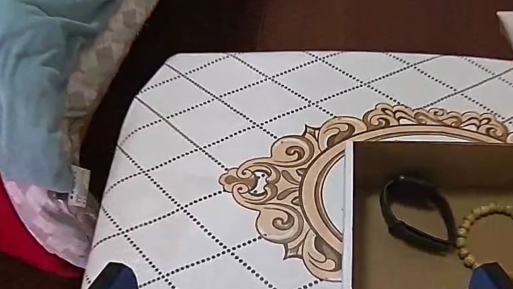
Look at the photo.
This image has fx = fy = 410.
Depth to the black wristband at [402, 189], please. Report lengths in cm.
34.6 cm
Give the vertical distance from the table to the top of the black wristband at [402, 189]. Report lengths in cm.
3.2 cm
